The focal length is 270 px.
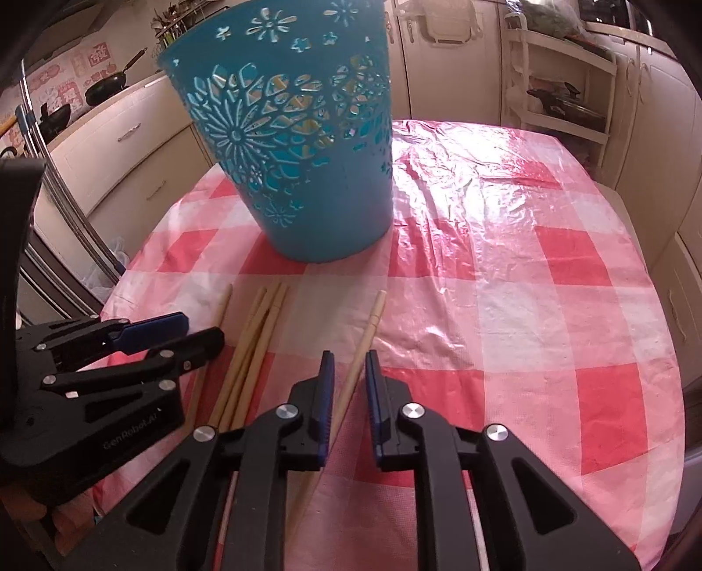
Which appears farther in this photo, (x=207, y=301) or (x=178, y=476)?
(x=207, y=301)

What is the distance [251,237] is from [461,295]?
16.9 centimetres

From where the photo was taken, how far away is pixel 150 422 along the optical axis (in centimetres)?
6.4

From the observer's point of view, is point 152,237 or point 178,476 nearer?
point 178,476

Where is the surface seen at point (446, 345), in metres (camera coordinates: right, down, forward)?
(0.048, 0.025, 0.128)

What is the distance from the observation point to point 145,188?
897mm

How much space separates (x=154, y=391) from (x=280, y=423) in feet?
0.163

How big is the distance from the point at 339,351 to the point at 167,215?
0.293 metres

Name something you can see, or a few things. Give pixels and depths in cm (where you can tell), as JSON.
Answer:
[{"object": "single chopstick", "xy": [373, 316], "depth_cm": 14.7}, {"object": "white shelf rack", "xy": [561, 88]}, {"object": "teal cut-out basket", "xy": [298, 175], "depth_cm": 12.2}]

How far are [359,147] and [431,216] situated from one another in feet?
0.284

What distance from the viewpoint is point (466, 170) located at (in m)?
0.219

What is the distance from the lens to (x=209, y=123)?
98 millimetres

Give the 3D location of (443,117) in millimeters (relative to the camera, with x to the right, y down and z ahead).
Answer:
(367, -699, 859)

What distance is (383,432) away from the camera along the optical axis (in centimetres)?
7.4

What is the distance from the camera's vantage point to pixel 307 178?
0.125m

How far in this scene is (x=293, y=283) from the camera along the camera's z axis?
0.173 meters

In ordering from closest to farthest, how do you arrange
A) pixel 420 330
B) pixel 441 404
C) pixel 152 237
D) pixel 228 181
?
pixel 441 404 < pixel 420 330 < pixel 152 237 < pixel 228 181

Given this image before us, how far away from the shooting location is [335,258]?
17.7 centimetres
